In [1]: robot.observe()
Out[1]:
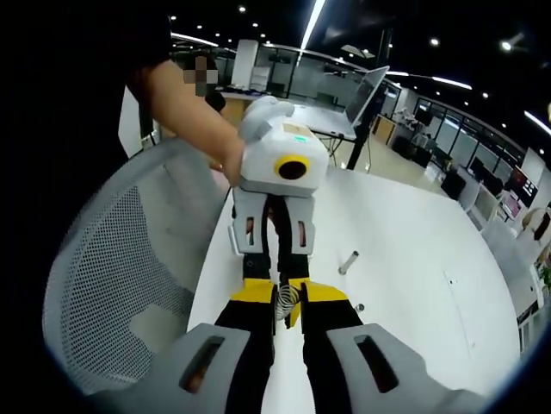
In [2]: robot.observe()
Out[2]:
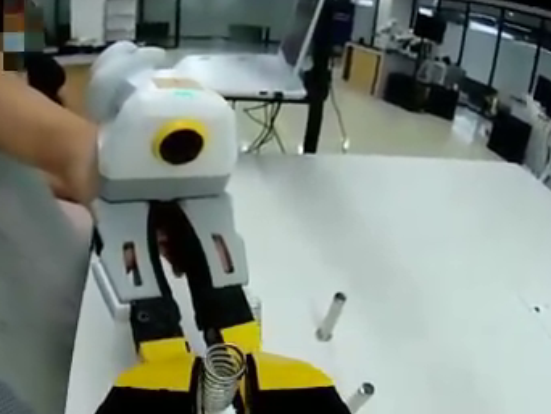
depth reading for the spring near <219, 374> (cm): 11.5
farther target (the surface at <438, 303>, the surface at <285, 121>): surface at <285, 121>
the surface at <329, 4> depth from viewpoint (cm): 60.1
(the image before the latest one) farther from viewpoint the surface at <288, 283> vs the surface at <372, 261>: surface at <372, 261>
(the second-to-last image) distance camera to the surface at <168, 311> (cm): 18.7
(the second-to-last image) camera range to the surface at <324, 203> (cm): 45.4
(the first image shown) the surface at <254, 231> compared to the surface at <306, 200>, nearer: surface at <254, 231>
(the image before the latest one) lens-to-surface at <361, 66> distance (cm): 399.6
